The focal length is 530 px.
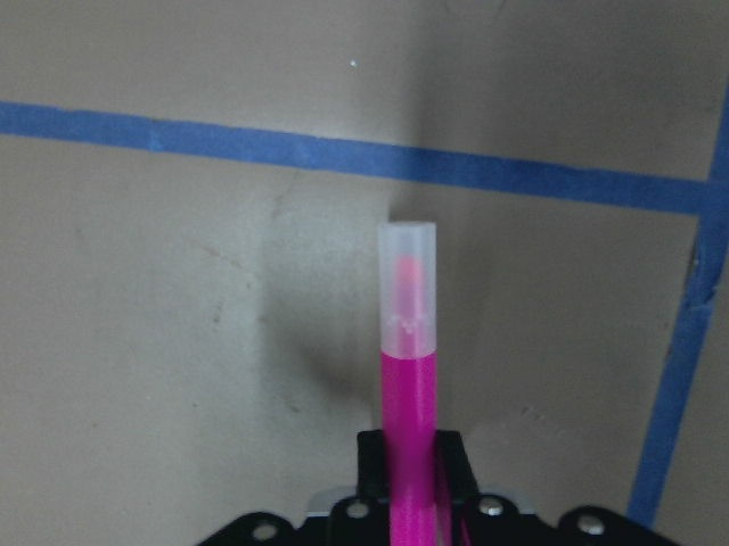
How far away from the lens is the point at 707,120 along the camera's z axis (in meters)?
0.153

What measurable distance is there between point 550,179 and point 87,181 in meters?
0.142

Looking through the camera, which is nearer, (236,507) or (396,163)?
(396,163)

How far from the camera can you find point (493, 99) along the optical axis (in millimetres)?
155

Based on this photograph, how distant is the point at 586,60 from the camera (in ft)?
0.497

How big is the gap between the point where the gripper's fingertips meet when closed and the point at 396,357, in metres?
0.037

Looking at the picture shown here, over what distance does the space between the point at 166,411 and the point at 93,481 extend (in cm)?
3.9

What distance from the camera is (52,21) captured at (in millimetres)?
156

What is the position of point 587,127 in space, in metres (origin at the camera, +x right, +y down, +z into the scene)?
(0.064, -0.043, 0.155)

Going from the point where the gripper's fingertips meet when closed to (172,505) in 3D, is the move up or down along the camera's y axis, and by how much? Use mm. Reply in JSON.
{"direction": "down", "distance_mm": 23}

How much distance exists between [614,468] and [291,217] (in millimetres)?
134

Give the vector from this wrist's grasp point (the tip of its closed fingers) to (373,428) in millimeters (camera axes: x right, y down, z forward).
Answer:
(-11, -7, 14)

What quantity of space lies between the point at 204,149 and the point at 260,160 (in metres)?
0.017

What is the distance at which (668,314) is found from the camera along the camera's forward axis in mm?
164

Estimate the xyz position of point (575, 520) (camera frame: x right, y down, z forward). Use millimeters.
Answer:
(42, 49, 106)

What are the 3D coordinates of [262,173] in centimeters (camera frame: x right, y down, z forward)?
(-3.2, -3.1, 16.1)

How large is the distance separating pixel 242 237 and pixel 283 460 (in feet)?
0.251

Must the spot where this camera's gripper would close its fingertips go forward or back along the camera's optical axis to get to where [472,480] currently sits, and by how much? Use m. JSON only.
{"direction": "back", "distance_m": 0.035}

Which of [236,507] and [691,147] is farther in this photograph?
[236,507]

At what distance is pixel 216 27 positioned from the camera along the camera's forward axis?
0.154 meters

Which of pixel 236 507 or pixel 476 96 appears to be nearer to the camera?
pixel 476 96

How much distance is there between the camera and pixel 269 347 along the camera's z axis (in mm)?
172

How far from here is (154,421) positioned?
17.8cm

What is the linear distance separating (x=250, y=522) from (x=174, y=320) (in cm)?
8.3

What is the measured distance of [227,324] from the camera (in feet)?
0.560
